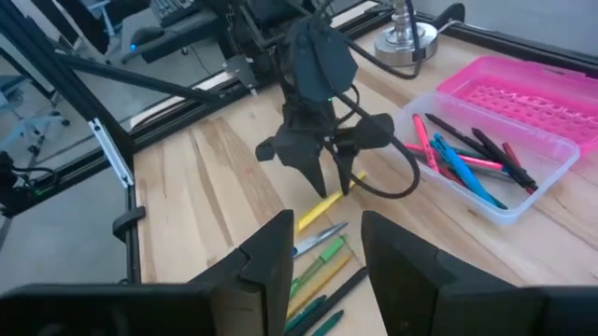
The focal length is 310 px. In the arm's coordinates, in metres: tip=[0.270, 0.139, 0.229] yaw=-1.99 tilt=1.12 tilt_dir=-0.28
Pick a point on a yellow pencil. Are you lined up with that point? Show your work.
Yellow pencil: at (316, 211)
Going straight down, the gripper lands: below the picture
Gap right in the picture: about -0.057 m
Gap up in the picture: about 0.188 m
Picture right, in the arm's axes = (cos(yaw), sin(yaw)) = (cos(-1.99), sin(-1.99)) = (-0.407, -0.913)
Picture up, in the arm's axes = (-sin(yaw), cos(yaw)) = (0.913, -0.407)
Move = gap right * picture right + gap up * picture up = -0.057 * (-0.407, -0.913) + 0.188 * (0.913, -0.407) = (0.195, -0.024) m
New position = tip + move = (0.270, 0.139) + (0.195, -0.024) = (0.465, 0.115) m
Length of the move = sqrt(0.195^2 + (-0.024)^2) = 0.196 m
Lined up (within 0.02 m)? 0.196 >= 0.02, so no
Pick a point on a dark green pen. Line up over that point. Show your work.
Dark green pen: at (319, 301)
Going straight down, the gripper lands: below the picture
Gap right in the picture: about -0.058 m
Gap up in the picture: about 0.064 m
Picture right, in the arm's axes = (cos(yaw), sin(yaw)) = (cos(-1.99), sin(-1.99)) = (-0.407, -0.913)
Picture up, in the arm's axes = (-sin(yaw), cos(yaw)) = (0.913, -0.407)
Move = gap right * picture right + gap up * picture up = -0.058 * (-0.407, -0.913) + 0.064 * (0.913, -0.407) = (0.082, 0.027) m
New position = tip + move = (0.270, 0.139) + (0.082, 0.027) = (0.352, 0.166) m
Length of the move = sqrt(0.082^2 + 0.027^2) = 0.086 m
Lined up to begin with (within 0.02 m)? 0.086 >= 0.02, so no
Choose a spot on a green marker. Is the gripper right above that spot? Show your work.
Green marker: at (334, 246)
Going straight down, the gripper lands: below the picture
Gap right in the picture: about -0.035 m
Gap up in the picture: about 0.130 m
Picture right, in the arm's axes = (cos(yaw), sin(yaw)) = (cos(-1.99), sin(-1.99)) = (-0.407, -0.913)
Picture up, in the arm's axes = (-sin(yaw), cos(yaw)) = (0.913, -0.407)
Move = gap right * picture right + gap up * picture up = -0.035 * (-0.407, -0.913) + 0.130 * (0.913, -0.407) = (0.133, -0.021) m
New position = tip + move = (0.270, 0.139) + (0.133, -0.021) = (0.403, 0.118) m
Length of the move = sqrt(0.133^2 + (-0.021)^2) = 0.135 m
Lined up (within 0.02 m)? 0.135 >= 0.02, so no
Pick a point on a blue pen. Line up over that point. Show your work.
Blue pen: at (447, 152)
Going straight down, the gripper lands: below the picture
Gap right in the picture: about 0.130 m
Gap up in the picture: about 0.235 m
Picture right, in the arm's axes = (cos(yaw), sin(yaw)) = (cos(-1.99), sin(-1.99)) = (-0.407, -0.913)
Picture up, in the arm's axes = (-sin(yaw), cos(yaw)) = (0.913, -0.407)
Move = gap right * picture right + gap up * picture up = 0.130 * (-0.407, -0.913) + 0.235 * (0.913, -0.407) = (0.162, -0.214) m
New position = tip + move = (0.270, 0.139) + (0.162, -0.214) = (0.432, -0.075) m
Length of the move = sqrt(0.162^2 + (-0.214)^2) = 0.268 m
Lined up to begin with (within 0.02 m)? 0.268 >= 0.02, so no
